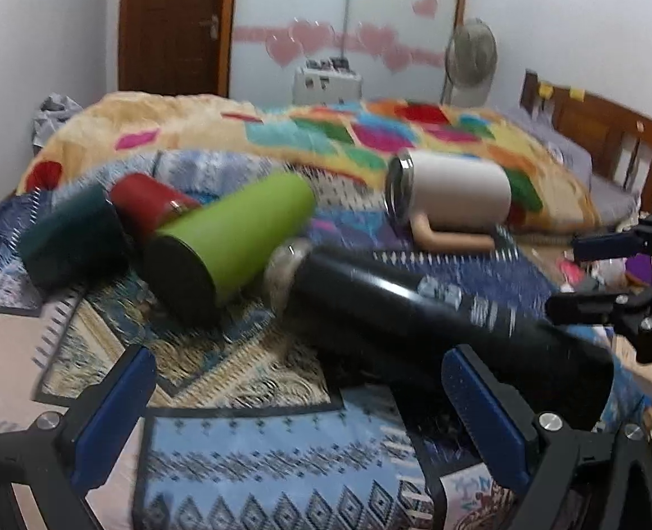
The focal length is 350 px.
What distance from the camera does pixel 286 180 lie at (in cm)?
30.1

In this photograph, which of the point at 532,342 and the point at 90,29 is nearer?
the point at 532,342

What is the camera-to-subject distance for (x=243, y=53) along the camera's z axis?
69.43 inches

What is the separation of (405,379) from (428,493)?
0.063m

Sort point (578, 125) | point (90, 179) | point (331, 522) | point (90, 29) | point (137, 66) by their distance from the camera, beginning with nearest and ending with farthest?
point (331, 522) → point (90, 179) → point (578, 125) → point (90, 29) → point (137, 66)

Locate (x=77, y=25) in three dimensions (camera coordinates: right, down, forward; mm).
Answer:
(-1544, -1508, 1357)

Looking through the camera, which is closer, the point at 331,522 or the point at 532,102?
the point at 331,522

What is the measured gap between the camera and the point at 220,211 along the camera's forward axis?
9.10 inches

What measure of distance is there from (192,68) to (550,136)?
2.423 meters

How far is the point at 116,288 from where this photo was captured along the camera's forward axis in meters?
0.233

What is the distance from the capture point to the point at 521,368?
14.5cm

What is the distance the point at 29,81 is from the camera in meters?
1.036

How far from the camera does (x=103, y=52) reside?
1.858 m

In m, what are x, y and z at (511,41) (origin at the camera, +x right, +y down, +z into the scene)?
(1.079, -1.231, 1.442)

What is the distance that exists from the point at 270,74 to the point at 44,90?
4.477 ft

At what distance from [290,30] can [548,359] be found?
7.127 feet

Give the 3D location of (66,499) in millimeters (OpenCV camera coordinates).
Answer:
(-47, 45, 39)

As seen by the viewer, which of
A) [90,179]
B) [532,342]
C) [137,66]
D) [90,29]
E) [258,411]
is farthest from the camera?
[137,66]

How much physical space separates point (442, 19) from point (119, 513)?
2593mm

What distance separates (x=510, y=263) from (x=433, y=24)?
2.222m

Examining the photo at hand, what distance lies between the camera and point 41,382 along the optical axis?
0.148m

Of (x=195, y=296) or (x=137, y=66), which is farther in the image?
(x=137, y=66)

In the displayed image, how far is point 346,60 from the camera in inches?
67.97
